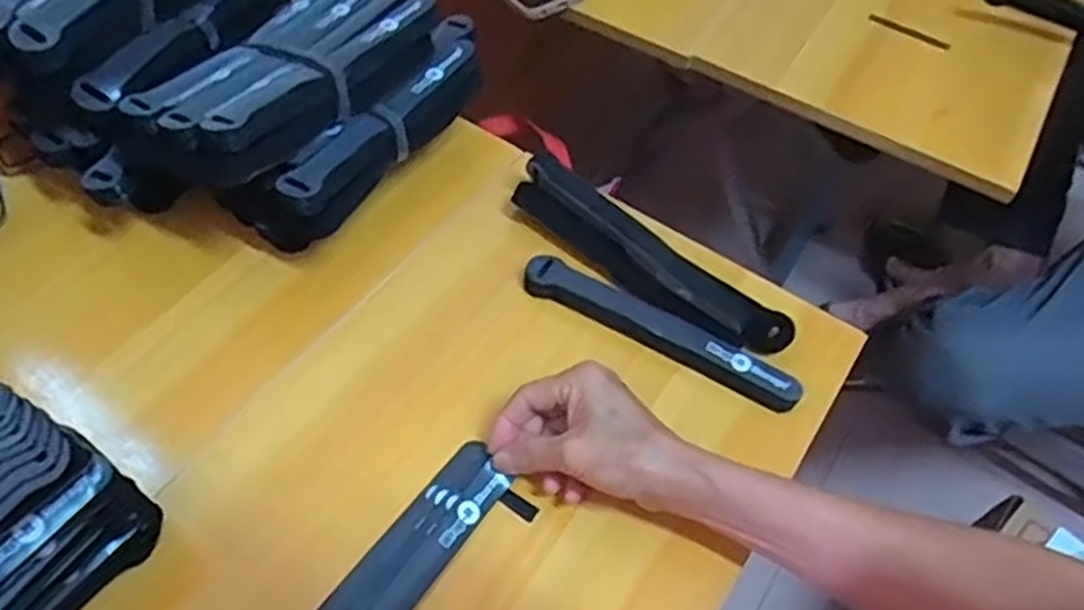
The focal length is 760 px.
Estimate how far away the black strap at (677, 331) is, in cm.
52.0
